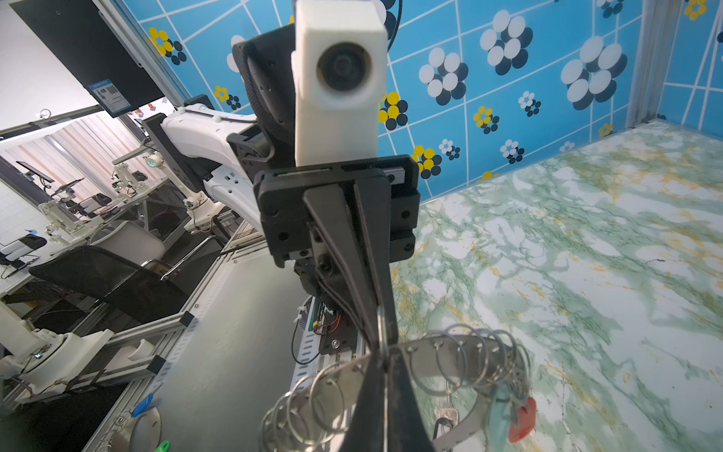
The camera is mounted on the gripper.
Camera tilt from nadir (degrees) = 58
